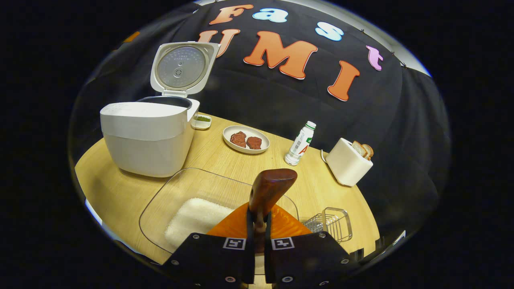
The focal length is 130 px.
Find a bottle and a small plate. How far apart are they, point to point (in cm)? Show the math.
Bottle: at (302, 141), depth ≈ 44.6 cm
Small plate: at (231, 129), depth ≈ 58.2 cm
Offset across the image ≈ 29.5 cm
Depth offset = 58.2 − 44.6 = 13.6 cm
Straight-line distance = √(offset across the image² + depth offset²) = √(29.5² + 13.6²) = 32.5 cm
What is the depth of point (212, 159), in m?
0.388
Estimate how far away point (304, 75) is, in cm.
58.5
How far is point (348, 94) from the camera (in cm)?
59.4
